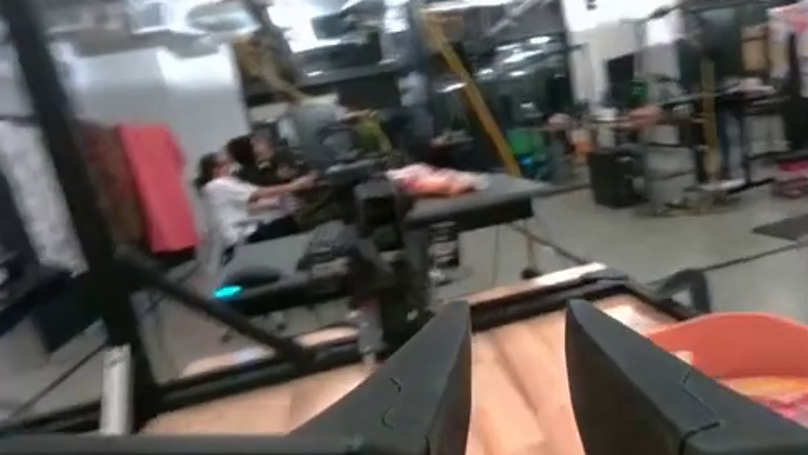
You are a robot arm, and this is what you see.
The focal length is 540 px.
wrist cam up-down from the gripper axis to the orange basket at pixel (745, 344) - Down by 8 inches.
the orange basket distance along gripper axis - 11 inches.
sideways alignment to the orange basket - Right by 8 inches.
